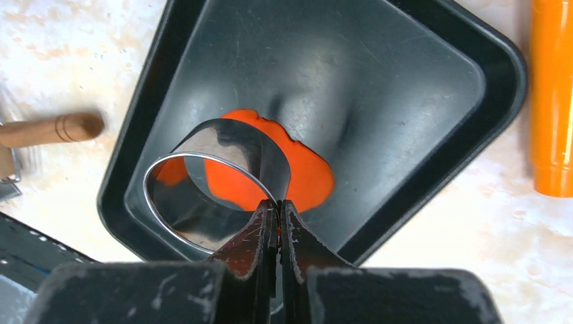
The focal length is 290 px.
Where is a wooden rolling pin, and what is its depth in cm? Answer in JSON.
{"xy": [78, 126], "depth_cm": 27.9}
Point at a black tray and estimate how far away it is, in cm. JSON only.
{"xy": [386, 79], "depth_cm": 21.1}
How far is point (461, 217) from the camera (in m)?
0.229
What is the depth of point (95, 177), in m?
0.332
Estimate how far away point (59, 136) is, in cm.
28.7
